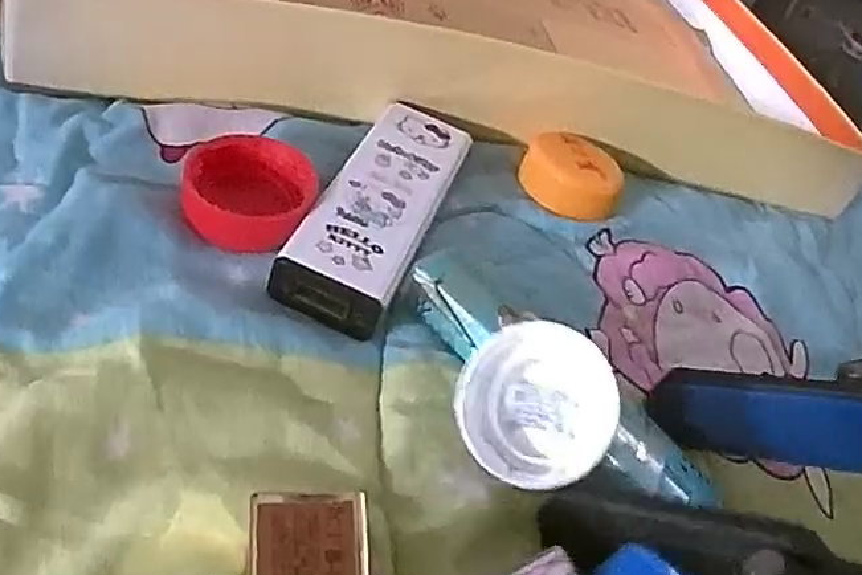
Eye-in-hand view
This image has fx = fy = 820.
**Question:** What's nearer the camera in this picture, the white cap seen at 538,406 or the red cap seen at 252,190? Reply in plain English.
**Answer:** Weighing the white cap seen at 538,406 against the red cap seen at 252,190 for camera distance, the nearer is the white cap.

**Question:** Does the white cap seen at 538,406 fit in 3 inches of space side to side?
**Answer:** yes

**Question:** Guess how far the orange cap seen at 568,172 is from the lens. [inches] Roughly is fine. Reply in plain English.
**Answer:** Along the camera's viewing axis, the orange cap seen at 568,172 is 8 inches out.

